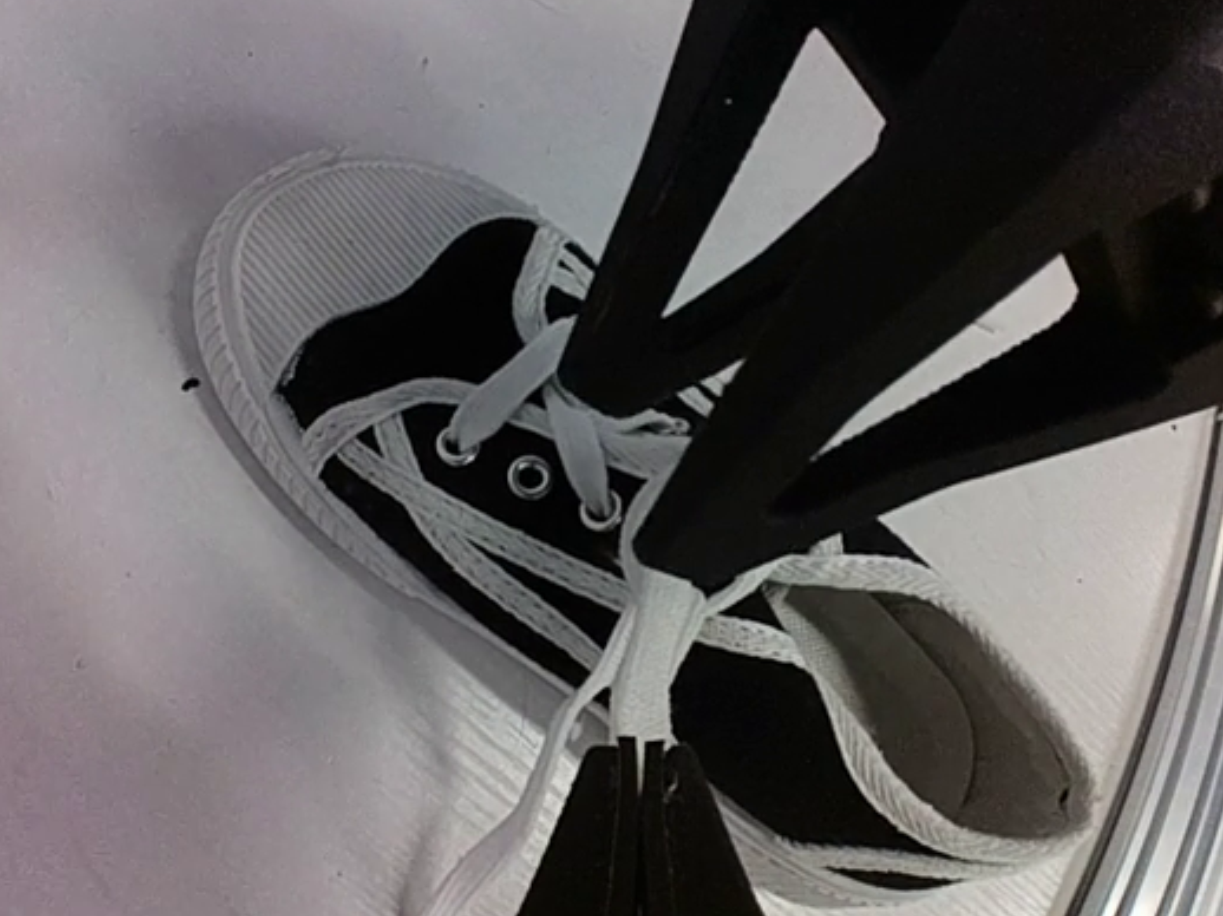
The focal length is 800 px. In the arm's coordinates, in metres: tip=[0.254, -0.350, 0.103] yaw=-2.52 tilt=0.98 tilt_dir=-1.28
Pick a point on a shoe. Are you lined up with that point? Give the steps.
Shoe: at (388, 305)
Where the gripper would land, going straight down: (473, 747)
Error right in the picture ~ -0.035 m
Error up in the picture ~ 0.090 m
Picture right, in the arm's axes = (cos(yaw), sin(yaw)) = (cos(-2.52), sin(-2.52)) = (-0.813, -0.582)
Picture up, in the arm's axes = (-sin(yaw), cos(yaw)) = (0.582, -0.813)
Move = error right * picture right + error up * picture up = -0.035 * (-0.813, -0.582) + 0.090 * (0.582, -0.813) = (0.081, -0.053) m
New position = tip + move = (0.254, -0.350) + (0.081, -0.053) = (0.335, -0.403) m
Distance to move = sqrt(0.081**2 + (-0.053)**2) = 0.097 m
Lined up (within 0.02 m)? 0.097 >= 0.02, so no
